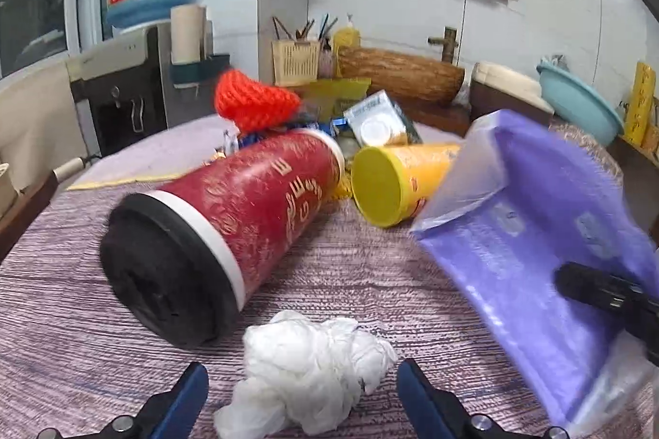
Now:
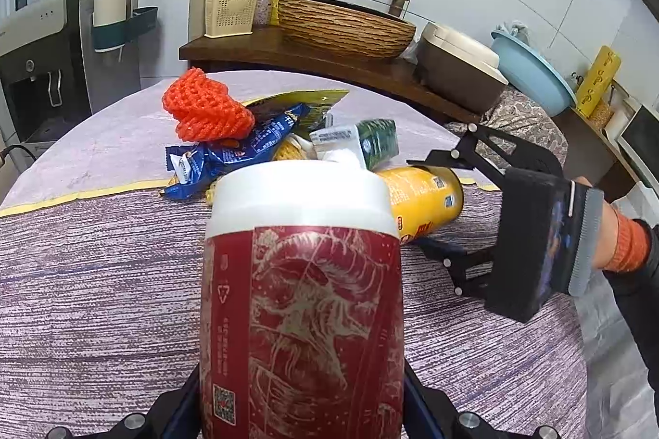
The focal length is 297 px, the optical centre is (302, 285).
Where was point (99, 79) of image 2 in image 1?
[178, 112]
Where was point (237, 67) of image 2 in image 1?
hidden
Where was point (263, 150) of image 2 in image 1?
hidden
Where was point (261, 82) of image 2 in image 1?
hidden
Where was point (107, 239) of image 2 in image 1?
hidden
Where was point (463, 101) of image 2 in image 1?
hidden
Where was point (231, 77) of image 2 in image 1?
hidden
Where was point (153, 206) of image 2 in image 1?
hidden
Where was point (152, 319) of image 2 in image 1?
hidden
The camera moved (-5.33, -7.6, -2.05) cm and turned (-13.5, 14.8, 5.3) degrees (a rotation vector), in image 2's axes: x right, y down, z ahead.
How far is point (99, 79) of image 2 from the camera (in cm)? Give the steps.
In image 1: (178, 112)
Lens distortion: too large to triangulate
Depth by eye ≈ 43.3 cm
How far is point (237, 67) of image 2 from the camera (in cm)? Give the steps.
In image 1: hidden, so can't triangulate
Depth by eye ≈ 56.9 cm
